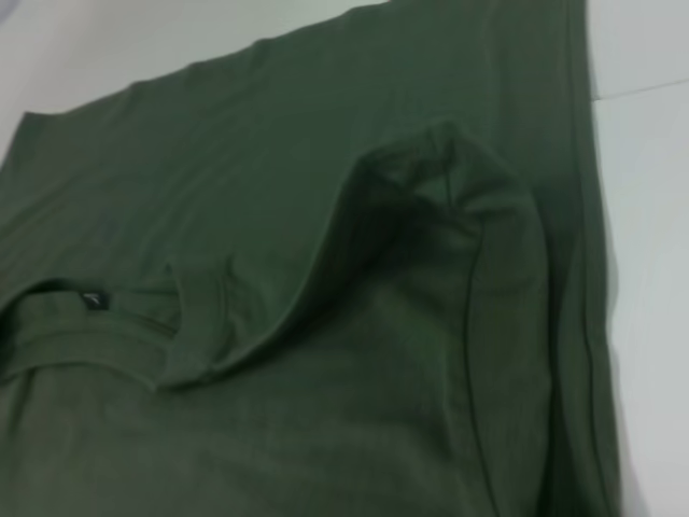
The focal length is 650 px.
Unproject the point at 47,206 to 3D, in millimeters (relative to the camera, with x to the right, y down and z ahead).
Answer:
(-244, -44, 531)

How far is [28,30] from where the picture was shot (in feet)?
3.032

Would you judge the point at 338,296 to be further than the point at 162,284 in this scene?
No

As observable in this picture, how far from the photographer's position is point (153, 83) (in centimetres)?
60.1

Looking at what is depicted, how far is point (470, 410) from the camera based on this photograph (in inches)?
9.69

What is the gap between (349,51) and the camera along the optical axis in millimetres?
475

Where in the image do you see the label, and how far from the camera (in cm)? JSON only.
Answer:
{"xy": [92, 299], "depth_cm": 41.2}

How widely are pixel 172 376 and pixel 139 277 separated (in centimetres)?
9.7

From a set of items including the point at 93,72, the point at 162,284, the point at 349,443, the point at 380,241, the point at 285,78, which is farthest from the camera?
the point at 93,72

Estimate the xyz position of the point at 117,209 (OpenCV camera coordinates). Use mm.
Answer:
(-170, -38, 478)

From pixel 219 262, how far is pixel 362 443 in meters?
0.164

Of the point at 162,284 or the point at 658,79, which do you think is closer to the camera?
the point at 658,79

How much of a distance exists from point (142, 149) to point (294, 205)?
201 millimetres

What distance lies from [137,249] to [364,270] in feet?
0.612

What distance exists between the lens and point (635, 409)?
222 millimetres

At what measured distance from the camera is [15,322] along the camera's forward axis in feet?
1.421

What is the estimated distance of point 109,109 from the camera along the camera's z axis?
1.999 ft

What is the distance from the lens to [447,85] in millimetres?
392
